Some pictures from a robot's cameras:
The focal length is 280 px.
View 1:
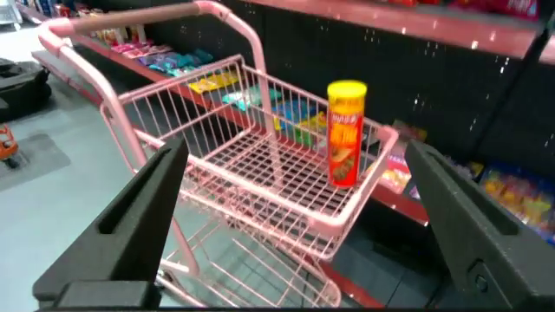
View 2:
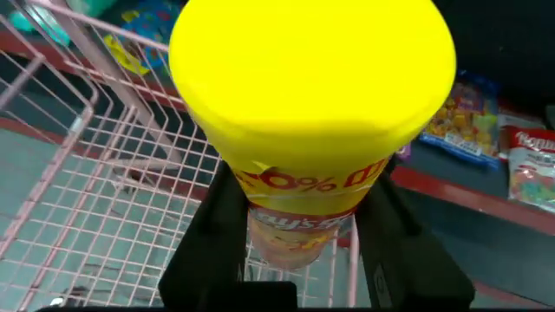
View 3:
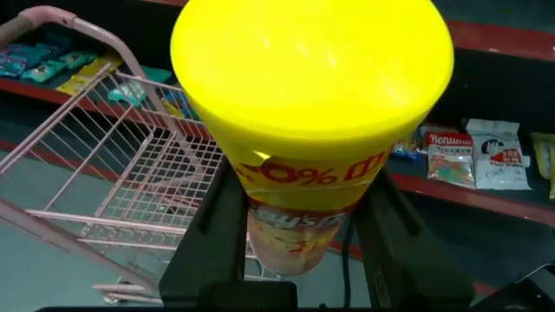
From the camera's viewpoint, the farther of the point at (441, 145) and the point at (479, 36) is the point at (441, 145).
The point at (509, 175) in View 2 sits 55.6 cm from the camera.
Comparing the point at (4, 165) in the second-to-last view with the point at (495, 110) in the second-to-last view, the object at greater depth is the point at (4, 165) in the second-to-last view.
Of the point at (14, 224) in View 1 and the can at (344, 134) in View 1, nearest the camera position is the can at (344, 134) in View 1.
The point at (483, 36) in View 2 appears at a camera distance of 57.7 cm.
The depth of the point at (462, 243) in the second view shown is 90.9 cm.
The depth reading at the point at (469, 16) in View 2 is 54.9 cm.
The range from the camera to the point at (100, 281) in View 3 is 105.2 cm.
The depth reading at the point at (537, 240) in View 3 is 108.3 cm.
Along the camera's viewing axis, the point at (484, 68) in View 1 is 73.4 cm out.
